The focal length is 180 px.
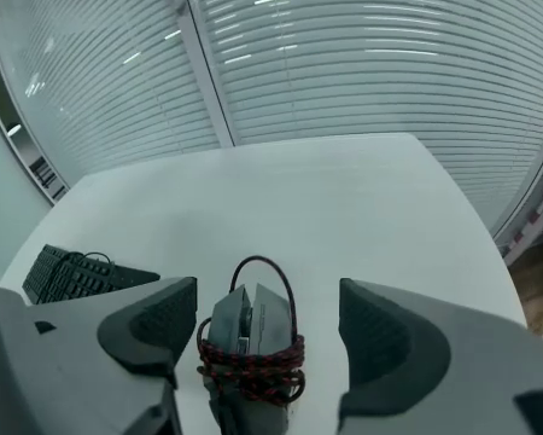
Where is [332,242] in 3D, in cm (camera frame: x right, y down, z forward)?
(7.0, 3.0, 20.8)

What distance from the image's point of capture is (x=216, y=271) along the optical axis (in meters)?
0.21

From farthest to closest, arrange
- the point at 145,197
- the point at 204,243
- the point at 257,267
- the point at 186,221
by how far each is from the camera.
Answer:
the point at 145,197, the point at 186,221, the point at 204,243, the point at 257,267

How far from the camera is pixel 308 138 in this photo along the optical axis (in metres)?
0.36

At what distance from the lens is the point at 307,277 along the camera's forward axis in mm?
189

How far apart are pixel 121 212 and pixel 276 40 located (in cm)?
48.4

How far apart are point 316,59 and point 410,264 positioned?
38.0 centimetres

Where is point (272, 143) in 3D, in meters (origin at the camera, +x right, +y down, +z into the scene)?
(0.002, -0.163, 0.378)

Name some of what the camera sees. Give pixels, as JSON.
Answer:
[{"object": "cable-wrapped mouse", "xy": [250, 358]}]

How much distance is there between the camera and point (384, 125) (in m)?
0.33

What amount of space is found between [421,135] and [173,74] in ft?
1.99

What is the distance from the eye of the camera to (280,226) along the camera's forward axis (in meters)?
0.24

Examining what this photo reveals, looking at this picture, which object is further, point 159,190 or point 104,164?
point 104,164

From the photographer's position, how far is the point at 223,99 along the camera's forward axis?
0.35 meters

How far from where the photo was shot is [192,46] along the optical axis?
265mm

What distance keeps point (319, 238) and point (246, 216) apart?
104 mm

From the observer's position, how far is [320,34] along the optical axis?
237 mm

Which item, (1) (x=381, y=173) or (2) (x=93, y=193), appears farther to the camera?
(2) (x=93, y=193)
